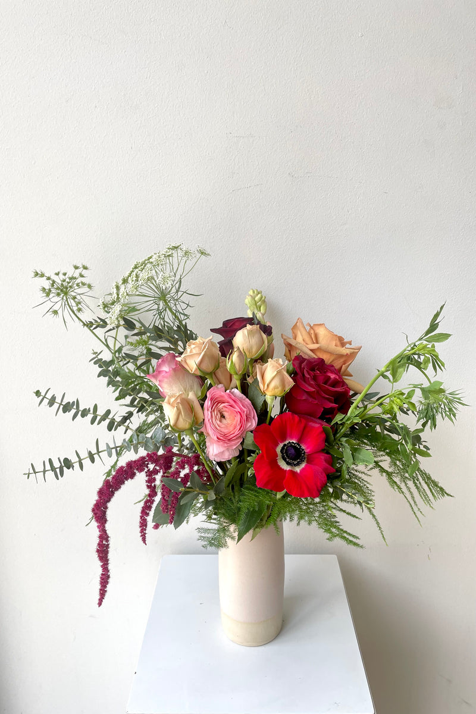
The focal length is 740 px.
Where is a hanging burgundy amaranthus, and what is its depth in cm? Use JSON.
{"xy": [128, 474], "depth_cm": 79.7}
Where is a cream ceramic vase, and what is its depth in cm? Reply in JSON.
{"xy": [253, 586], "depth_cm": 87.9}
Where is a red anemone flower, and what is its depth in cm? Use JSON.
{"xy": [292, 456], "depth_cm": 77.9}
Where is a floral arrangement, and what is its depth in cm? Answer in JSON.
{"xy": [241, 413], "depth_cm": 76.9}
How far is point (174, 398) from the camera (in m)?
0.763
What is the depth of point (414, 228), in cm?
99.9
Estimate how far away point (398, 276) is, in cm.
101.2
